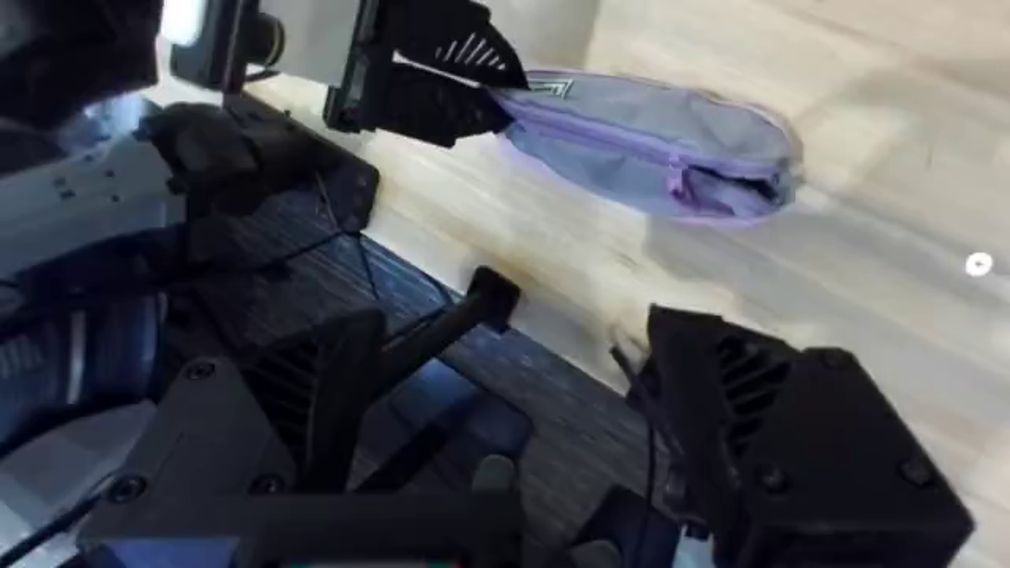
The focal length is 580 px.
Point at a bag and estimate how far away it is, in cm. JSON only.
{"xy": [671, 150], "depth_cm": 32.4}
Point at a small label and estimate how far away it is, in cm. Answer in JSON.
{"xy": [556, 87], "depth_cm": 38.0}
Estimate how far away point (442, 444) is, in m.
1.83
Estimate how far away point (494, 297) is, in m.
0.51
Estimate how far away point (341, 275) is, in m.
1.85
